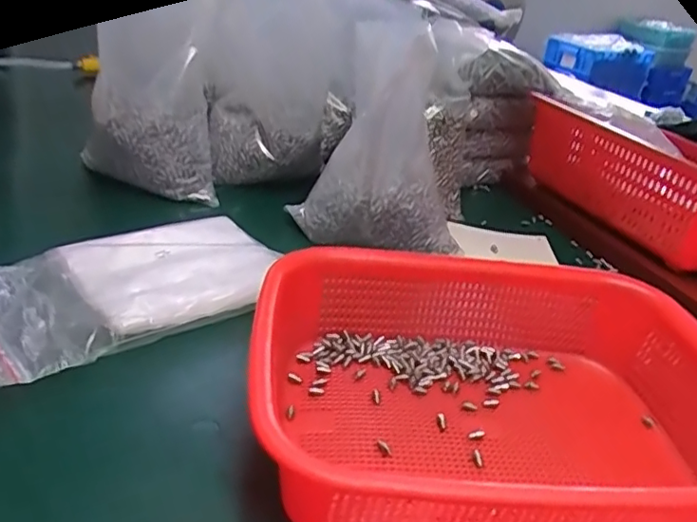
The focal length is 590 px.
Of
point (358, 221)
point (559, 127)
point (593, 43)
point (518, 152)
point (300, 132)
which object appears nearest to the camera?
point (358, 221)

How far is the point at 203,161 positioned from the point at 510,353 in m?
0.355

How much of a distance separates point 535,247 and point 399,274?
0.262 metres

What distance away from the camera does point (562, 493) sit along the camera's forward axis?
0.249 m

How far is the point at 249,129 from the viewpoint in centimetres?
60.5

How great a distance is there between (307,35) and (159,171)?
9.67 inches

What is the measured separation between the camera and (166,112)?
564 mm

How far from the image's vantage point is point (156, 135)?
577 mm

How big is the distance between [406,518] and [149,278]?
0.276 m

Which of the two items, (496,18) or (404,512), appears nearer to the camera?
(404,512)

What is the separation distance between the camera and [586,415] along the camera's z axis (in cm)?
39.7

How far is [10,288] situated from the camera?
17.63 inches

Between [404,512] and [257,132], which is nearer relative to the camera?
[404,512]

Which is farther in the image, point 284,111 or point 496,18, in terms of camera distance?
point 496,18

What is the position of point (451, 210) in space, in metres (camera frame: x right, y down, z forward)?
(0.109, -0.054, 0.625)

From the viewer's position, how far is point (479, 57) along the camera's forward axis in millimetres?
621

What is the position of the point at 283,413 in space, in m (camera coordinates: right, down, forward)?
(-0.040, 0.093, 0.361)

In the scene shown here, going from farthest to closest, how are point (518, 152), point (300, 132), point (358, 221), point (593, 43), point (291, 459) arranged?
1. point (593, 43)
2. point (518, 152)
3. point (300, 132)
4. point (358, 221)
5. point (291, 459)

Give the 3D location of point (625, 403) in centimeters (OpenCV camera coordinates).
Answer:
(19.2, 9.9, 41.0)

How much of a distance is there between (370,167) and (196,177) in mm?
222

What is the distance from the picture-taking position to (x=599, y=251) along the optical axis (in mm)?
606

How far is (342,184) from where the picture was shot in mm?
504

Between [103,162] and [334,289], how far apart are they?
369 mm
